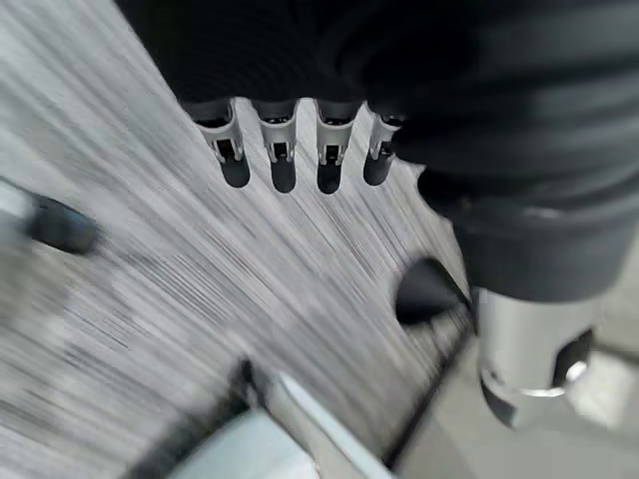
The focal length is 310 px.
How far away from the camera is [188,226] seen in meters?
0.597

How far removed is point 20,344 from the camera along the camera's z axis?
50.0 cm

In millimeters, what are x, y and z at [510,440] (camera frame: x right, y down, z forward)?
(478, 472, 804)

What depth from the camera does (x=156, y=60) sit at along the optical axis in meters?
0.077

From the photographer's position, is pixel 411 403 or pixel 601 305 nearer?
pixel 601 305

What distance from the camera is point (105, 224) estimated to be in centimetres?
52.4

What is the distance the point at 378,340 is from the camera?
39.72 inches

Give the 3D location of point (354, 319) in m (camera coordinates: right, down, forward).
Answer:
(0.088, 0.184, 0.919)

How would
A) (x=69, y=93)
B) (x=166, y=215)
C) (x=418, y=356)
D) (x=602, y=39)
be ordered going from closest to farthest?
(x=602, y=39) → (x=69, y=93) → (x=166, y=215) → (x=418, y=356)

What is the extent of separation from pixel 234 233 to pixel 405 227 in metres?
0.530

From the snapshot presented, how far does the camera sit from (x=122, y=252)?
1.801ft

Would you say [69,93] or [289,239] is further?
[289,239]

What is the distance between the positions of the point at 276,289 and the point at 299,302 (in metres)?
0.078

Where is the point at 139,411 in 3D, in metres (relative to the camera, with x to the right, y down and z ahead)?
(-0.373, 0.310, 0.631)

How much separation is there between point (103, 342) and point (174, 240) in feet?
0.720

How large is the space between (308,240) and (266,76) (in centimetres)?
68.4

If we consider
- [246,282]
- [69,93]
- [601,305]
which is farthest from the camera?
[246,282]

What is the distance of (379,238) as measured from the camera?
89.4 centimetres

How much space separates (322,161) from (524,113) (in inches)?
5.34

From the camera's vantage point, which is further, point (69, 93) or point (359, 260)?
point (359, 260)

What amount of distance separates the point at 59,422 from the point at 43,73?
57.4cm

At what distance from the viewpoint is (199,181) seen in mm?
587

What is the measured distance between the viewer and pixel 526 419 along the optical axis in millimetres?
100
